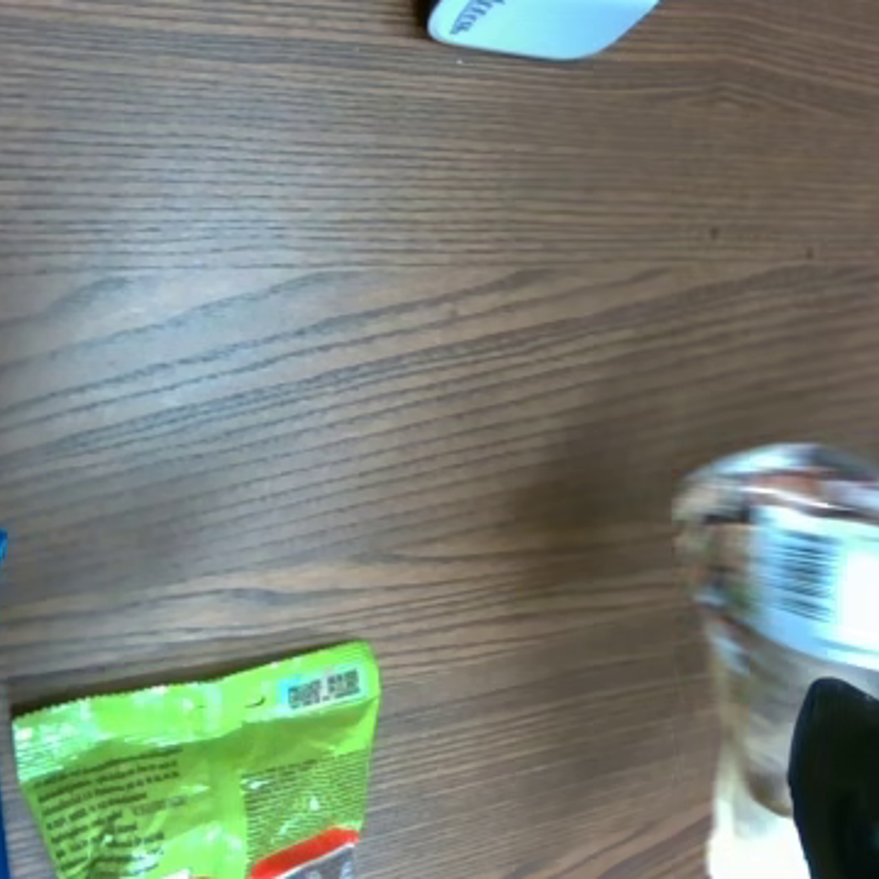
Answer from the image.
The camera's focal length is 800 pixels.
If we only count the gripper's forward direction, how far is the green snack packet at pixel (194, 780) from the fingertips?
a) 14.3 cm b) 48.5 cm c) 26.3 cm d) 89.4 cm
a
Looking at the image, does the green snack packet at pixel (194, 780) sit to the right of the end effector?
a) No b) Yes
a
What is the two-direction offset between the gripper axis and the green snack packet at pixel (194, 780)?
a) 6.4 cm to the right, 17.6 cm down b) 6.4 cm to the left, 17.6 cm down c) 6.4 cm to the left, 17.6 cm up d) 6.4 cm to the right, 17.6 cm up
b
